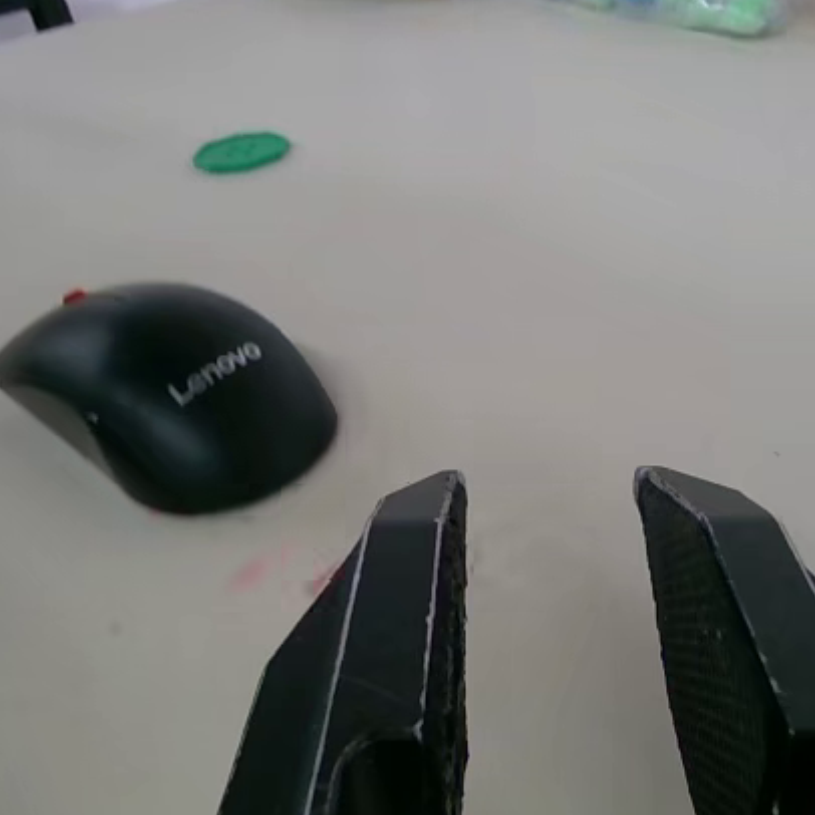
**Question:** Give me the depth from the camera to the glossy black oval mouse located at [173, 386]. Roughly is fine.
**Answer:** 197 millimetres

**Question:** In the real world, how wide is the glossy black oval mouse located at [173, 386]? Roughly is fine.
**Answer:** 59 millimetres

